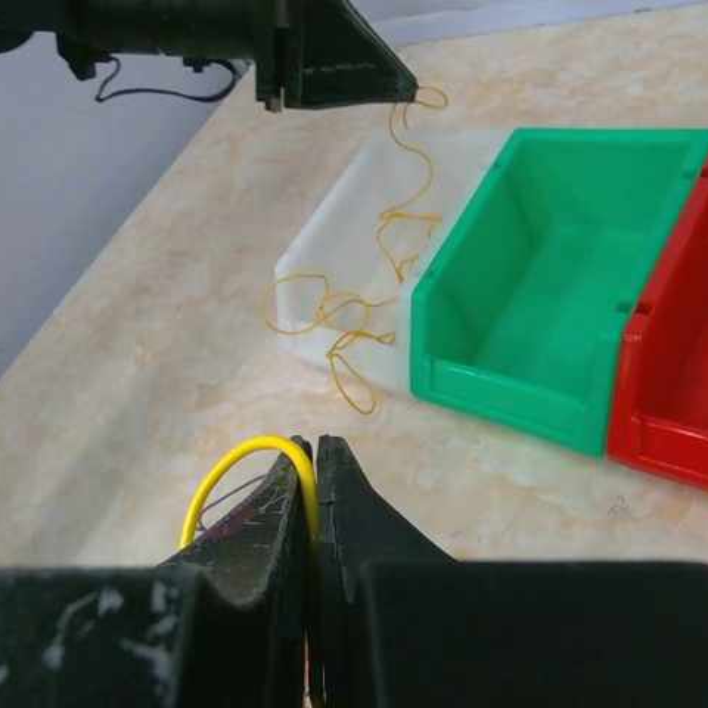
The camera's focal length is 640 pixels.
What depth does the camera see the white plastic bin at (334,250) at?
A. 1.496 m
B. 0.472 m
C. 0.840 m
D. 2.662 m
B.
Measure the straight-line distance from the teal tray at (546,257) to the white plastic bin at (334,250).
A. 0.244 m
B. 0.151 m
B.
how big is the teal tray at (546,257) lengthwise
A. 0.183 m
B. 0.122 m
A.
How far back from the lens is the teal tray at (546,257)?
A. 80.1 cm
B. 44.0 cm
B.
